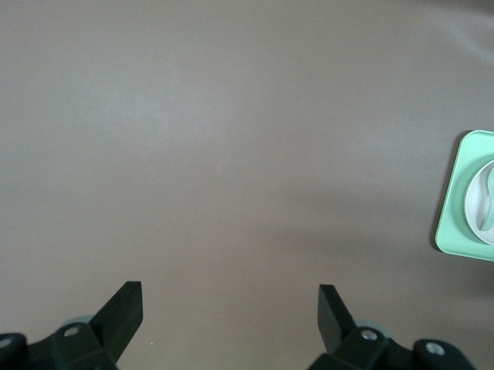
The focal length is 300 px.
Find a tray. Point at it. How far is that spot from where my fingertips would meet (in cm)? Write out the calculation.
Where the fingertips would meet: at (230, 301), depth ~ 16.4 cm
Tray: at (455, 208), depth ~ 63.0 cm
Ahead = object depth - fingertip depth = 63.0 - 16.4 = 46.6 cm
Right of the fingertips ~ 44.9 cm
Down from the fingertips ~ -1.9 cm
Straight-line distance = sqrt(ahead**2 + right**2 + down**2) = sqrt(46.6**2 + 44.9**2 + (-1.9)**2) = 64.7 cm
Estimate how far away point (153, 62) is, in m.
0.602
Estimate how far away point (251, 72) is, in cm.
60.5
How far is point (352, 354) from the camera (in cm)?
9.7
